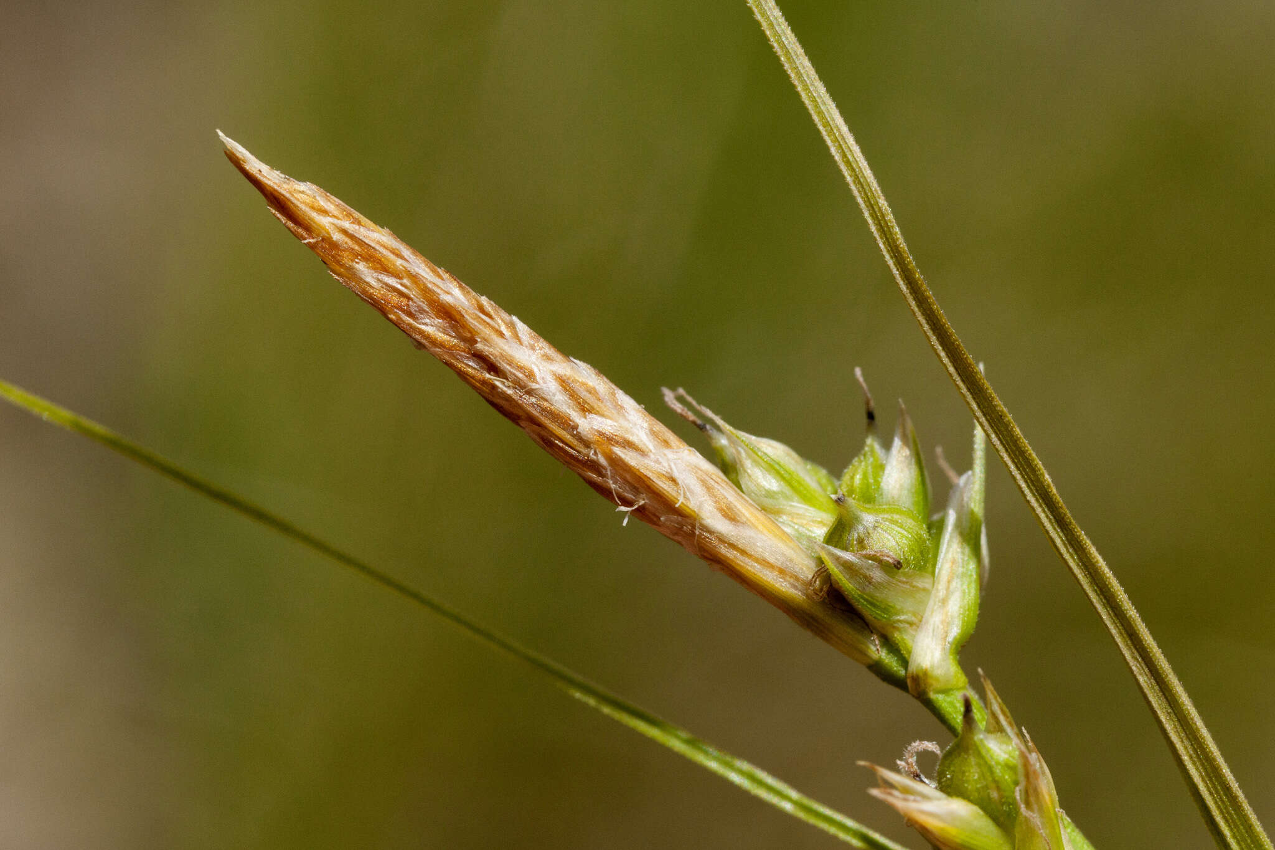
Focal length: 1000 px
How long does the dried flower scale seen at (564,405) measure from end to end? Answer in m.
0.013 m.
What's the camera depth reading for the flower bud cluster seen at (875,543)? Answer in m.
0.017 m.
